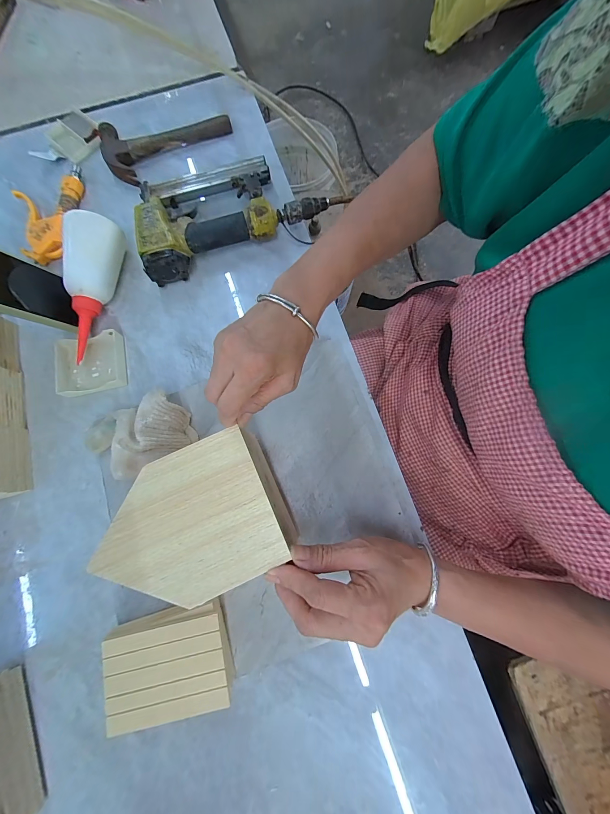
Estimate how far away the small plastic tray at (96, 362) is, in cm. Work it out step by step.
Edges: (54, 363), (127, 363)
Real size ≈ 8.9 cm
Size in pixels = 127 - 54 = 73 px
Focal length ≈ 290 px
Distance = focal length · real size / size in pixels = 290 · 8.9 / 73 = 35.4 cm
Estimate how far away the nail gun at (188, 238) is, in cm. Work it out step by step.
Edges: (135, 242), (275, 211)
Real size ≈ 18.9 cm
Size in pixels = √((275 - 135)² + (242 - 211)²) = 143 px
Distance = focal length · real size / size in pixels = 290 · 18.9 / 143 = 38.3 cm
